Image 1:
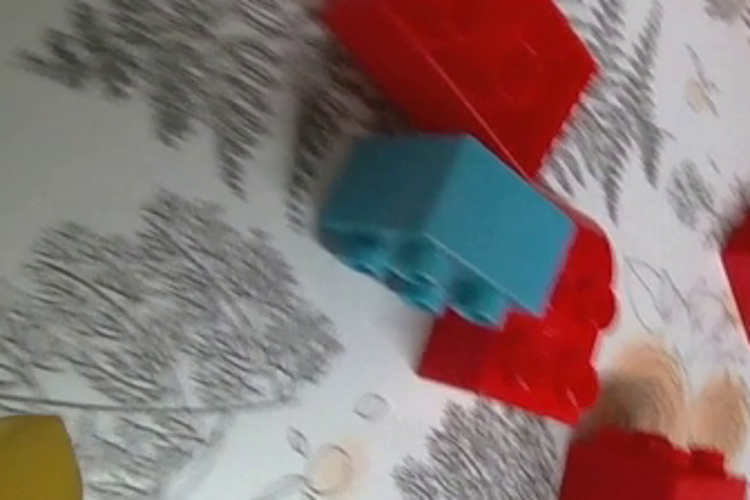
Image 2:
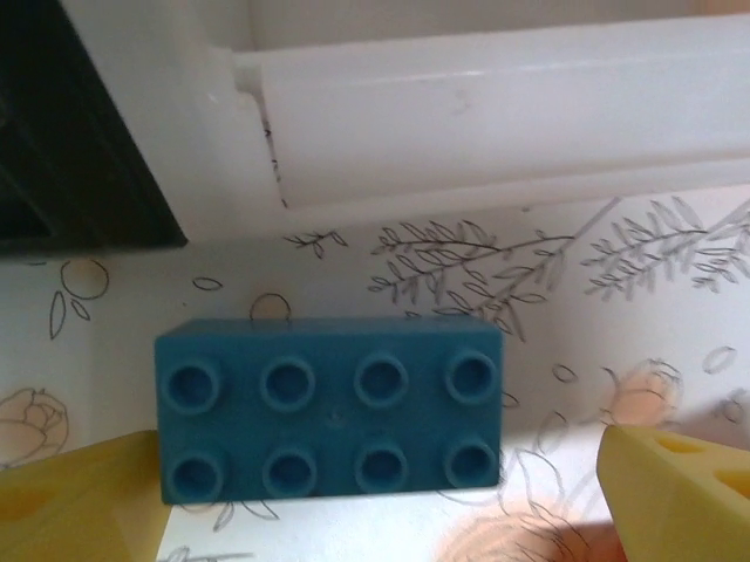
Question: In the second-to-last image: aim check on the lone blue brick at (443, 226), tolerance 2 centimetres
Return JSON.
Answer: {"answer": true}

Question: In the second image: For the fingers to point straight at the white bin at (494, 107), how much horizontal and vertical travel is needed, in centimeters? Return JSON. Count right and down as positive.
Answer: {"right_cm": 1.3, "down_cm": -6.6}

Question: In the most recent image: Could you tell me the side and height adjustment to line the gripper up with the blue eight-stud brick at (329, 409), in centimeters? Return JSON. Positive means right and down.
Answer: {"right_cm": -1.0, "down_cm": -1.6}

